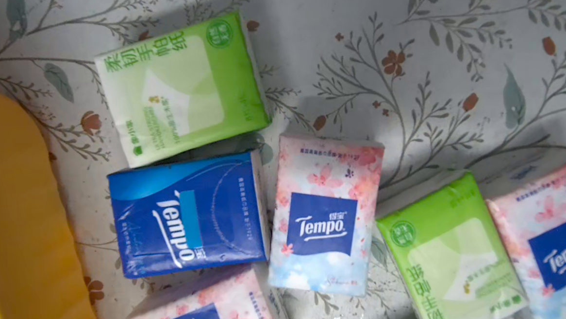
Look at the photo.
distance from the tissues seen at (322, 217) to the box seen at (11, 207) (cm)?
14.1 centimetres
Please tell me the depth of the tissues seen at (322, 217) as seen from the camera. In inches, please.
6.5 inches
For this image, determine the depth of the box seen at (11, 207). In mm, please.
146 millimetres
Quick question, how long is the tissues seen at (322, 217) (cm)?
7.4 centimetres
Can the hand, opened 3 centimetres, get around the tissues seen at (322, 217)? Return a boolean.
False
